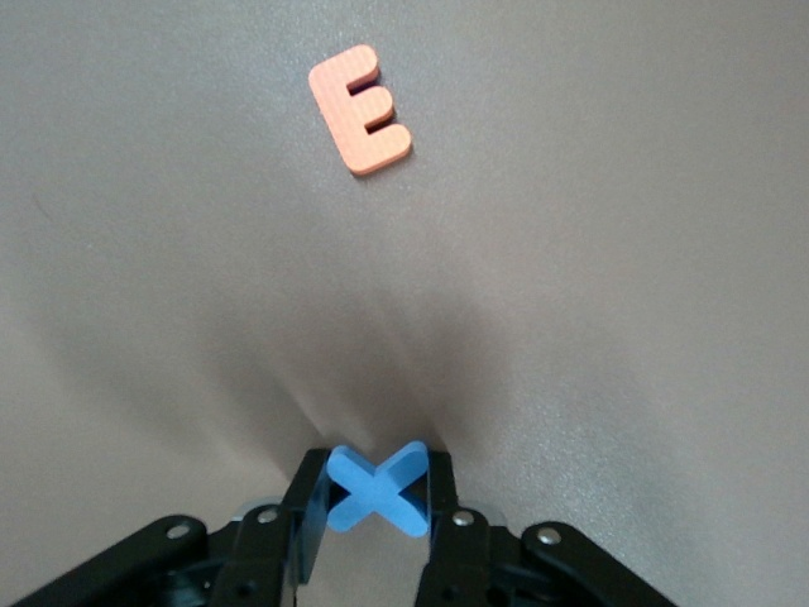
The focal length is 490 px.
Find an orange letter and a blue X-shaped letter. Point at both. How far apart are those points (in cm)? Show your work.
Orange letter: pixel (349, 114), depth ≈ 13.8 cm
Blue X-shaped letter: pixel (374, 487), depth ≈ 15.0 cm
Offset across the image ≈ 11.0 cm
Depth offset = 15.0 − 13.8 = 1.2 cm
Distance = √(offset across the image² + depth offset²) = √(11.0² + 1.2²) = 11.1 cm
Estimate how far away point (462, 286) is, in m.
0.150
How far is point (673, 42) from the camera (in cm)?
14.0
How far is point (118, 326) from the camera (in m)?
0.153
